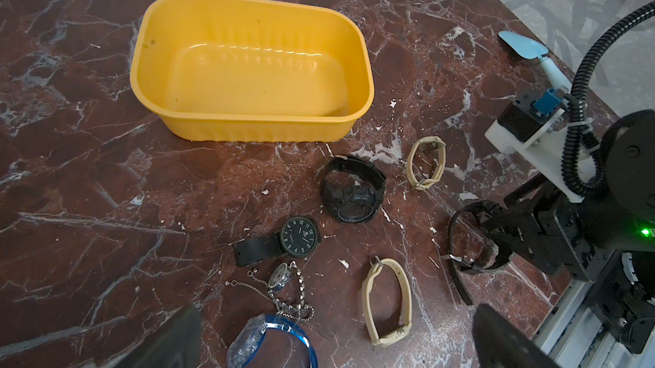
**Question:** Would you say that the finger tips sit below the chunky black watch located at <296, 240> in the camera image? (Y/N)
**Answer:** Y.

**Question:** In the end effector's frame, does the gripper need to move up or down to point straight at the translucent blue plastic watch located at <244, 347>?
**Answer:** In the end effector's frame, pointing straight at the translucent blue plastic watch located at <244, 347> requires the gripper to move down.

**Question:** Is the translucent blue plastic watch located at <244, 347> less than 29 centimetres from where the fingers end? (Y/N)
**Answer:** Y

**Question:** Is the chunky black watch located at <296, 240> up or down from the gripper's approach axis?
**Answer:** In the tool frame, the vertical direction toward the chunky black watch located at <296, 240> is down.

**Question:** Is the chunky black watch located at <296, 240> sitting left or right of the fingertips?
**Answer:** For the chunky black watch located at <296, 240>, it's left.

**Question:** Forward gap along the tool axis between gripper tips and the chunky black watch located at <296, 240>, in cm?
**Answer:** It's 15.7 centimetres.

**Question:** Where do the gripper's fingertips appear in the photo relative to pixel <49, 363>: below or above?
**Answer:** In the photo, the gripper's fingertips are above pixel <49, 363>.

